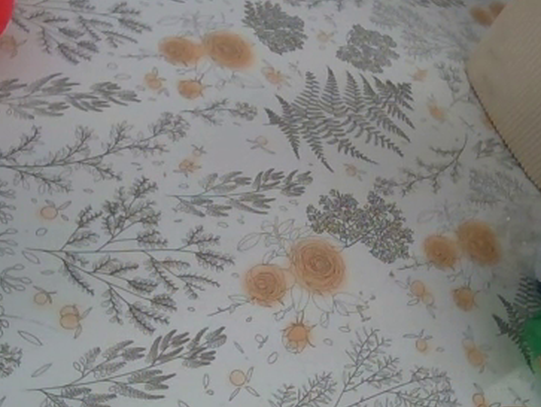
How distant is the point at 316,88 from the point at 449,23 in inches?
8.34

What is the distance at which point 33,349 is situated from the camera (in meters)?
0.309

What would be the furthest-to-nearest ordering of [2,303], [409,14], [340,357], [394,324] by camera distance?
[409,14] → [394,324] → [340,357] → [2,303]

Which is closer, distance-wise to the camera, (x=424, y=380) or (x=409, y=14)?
(x=424, y=380)

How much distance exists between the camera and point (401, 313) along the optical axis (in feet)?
1.313

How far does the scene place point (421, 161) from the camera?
1.593ft

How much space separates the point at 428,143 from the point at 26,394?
1.190 ft

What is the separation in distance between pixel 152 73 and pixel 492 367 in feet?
1.057

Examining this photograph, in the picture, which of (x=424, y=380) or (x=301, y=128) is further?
(x=301, y=128)

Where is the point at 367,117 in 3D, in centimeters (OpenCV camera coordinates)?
(8.1, -7.2, 49.2)

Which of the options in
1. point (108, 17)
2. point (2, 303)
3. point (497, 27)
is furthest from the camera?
point (497, 27)

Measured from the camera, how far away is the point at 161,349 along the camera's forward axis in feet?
1.091

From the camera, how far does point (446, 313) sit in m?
0.413

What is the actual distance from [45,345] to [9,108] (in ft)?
0.525

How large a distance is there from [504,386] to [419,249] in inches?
4.41

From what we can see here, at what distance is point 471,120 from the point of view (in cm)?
53.9

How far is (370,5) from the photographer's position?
57.7 centimetres

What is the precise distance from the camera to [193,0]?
1.617 ft

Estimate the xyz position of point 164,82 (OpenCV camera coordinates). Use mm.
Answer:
(-78, -89, 436)

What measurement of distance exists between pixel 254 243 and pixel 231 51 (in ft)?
0.572

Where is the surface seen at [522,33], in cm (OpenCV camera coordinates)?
(21.8, -14.7, 50.6)

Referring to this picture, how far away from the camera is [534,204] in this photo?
20.00 inches
